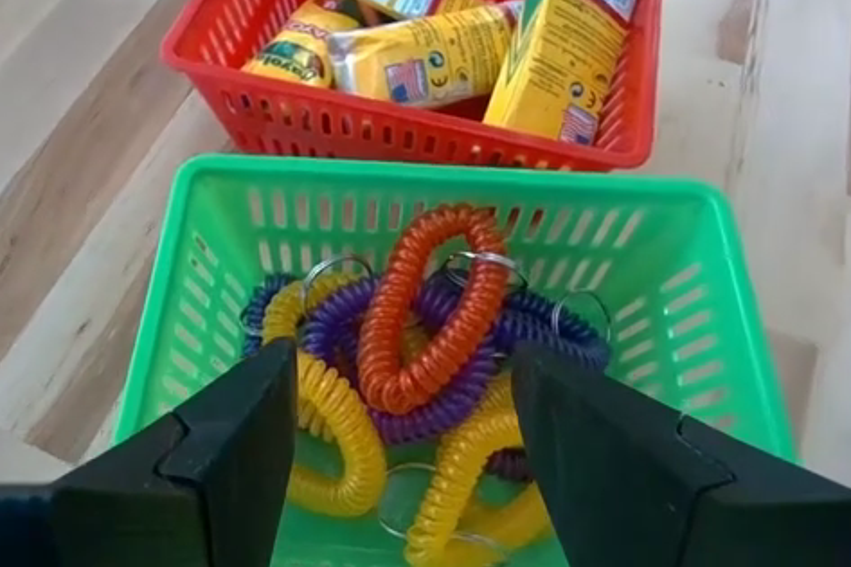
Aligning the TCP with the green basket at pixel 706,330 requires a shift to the right.
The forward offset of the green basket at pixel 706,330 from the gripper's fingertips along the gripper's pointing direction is 4.4 cm.
